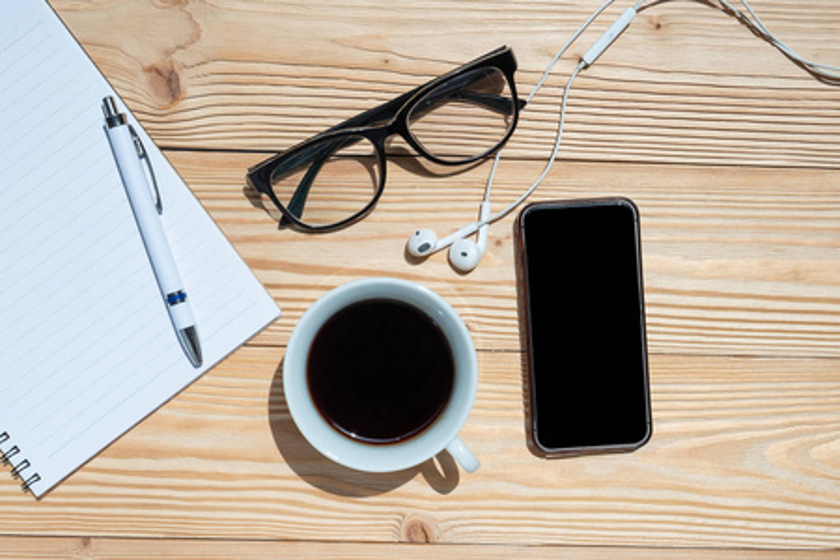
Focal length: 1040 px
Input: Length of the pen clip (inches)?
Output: 1.9
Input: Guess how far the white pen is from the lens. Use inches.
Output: 20.9
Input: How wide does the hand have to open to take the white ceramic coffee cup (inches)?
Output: 3.8
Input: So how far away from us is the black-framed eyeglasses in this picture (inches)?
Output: 21.7
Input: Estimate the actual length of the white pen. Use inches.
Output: 5.7
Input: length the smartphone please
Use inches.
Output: 5.2
